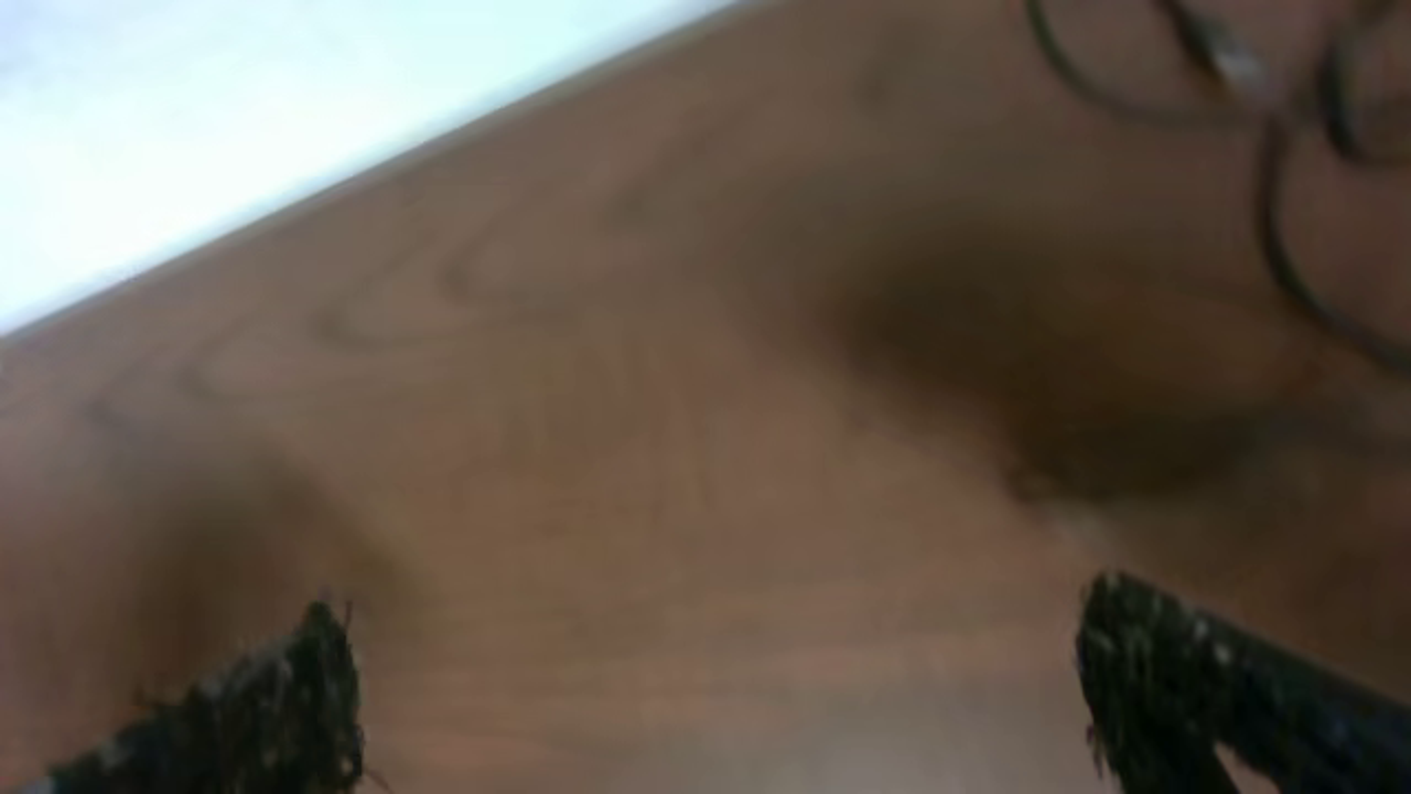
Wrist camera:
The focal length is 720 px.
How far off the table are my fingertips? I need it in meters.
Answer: 0.19 m
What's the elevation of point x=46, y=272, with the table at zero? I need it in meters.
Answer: 0.04 m
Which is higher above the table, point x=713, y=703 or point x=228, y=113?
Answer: point x=228, y=113
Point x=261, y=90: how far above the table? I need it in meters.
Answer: 0.09 m
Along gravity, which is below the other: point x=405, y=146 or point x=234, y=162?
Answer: point x=405, y=146
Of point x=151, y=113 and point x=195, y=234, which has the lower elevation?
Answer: point x=195, y=234
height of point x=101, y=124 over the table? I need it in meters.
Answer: 0.11 m
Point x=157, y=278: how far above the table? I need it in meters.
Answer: 0.00 m
